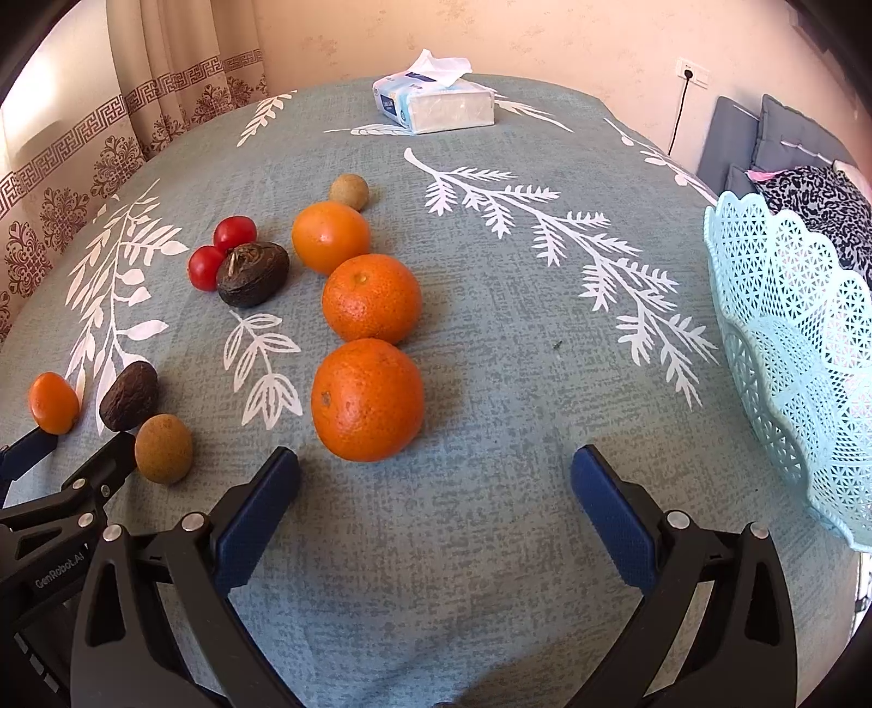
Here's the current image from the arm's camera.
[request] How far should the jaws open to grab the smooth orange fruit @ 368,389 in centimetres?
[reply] 3.4 centimetres
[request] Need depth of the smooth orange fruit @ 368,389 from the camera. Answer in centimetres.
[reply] 9.1 centimetres
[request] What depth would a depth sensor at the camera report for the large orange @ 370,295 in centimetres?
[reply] 11.6 centimetres
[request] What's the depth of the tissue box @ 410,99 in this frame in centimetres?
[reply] 23.5 centimetres
